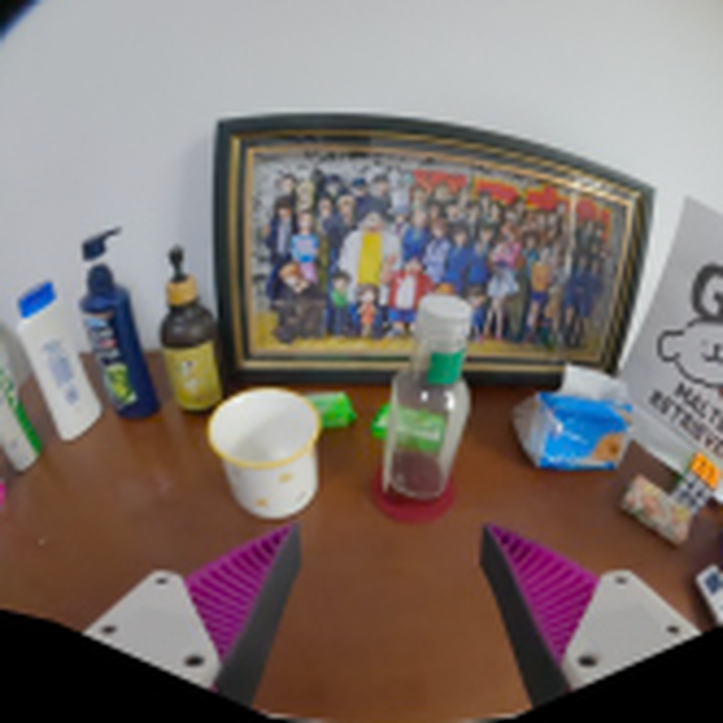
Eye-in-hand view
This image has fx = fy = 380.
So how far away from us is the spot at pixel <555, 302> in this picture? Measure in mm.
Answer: 485 mm.
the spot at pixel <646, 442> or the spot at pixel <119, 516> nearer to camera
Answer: The spot at pixel <119, 516>.
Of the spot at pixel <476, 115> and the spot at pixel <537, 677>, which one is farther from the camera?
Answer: The spot at pixel <476, 115>.
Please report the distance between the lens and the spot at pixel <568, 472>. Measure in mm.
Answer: 395 mm.
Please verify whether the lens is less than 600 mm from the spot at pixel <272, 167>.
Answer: Yes.
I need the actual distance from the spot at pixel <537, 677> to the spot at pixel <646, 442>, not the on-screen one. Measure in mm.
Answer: 510 mm.
